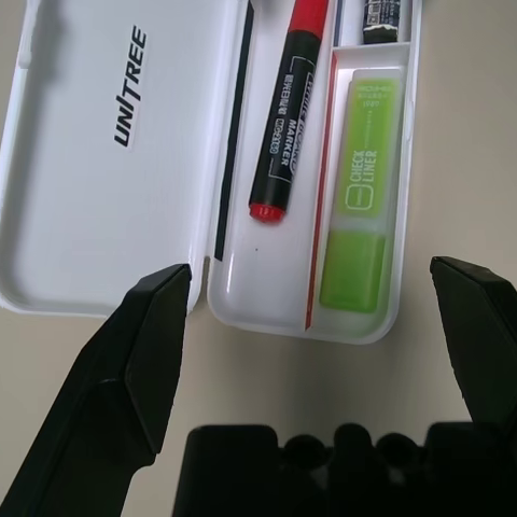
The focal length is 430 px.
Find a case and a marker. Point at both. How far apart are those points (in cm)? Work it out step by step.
Case: pixel (96, 210), depth ≈ 17.0 cm
Marker: pixel (280, 153), depth ≈ 19.4 cm
Difference across the image ≈ 7.9 cm
Depth difference = 19.4 - 17.0 = 2.4 cm
Distance = sqrt(difference across the image^2 + depth difference^2) = sqrt(7.9^2 + 2.4^2) = 8.3 cm
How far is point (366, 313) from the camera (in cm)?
18.3
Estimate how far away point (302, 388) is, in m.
0.189
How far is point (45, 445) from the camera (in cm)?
6.7
